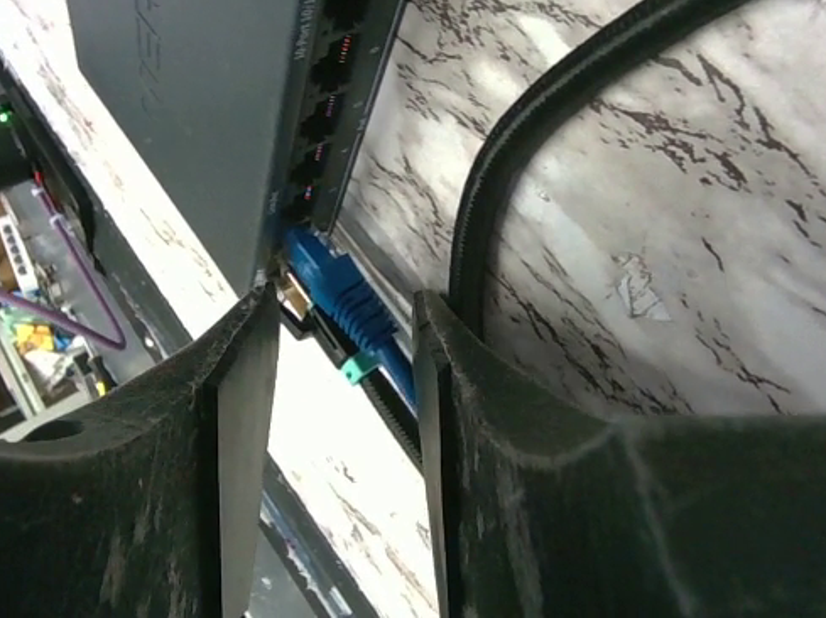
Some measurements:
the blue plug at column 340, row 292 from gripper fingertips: 0.3cm
